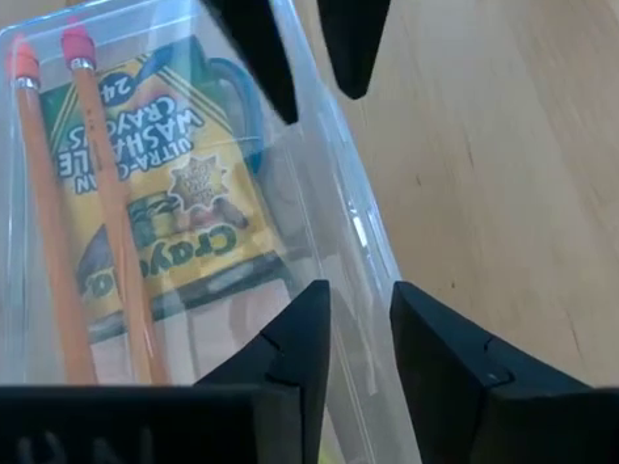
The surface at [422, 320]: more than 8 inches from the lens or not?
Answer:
no
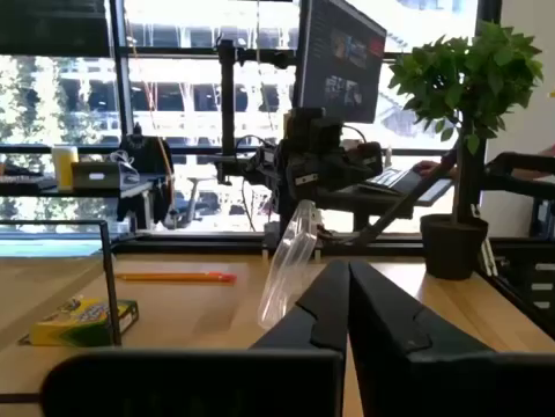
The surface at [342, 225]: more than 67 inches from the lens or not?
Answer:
no
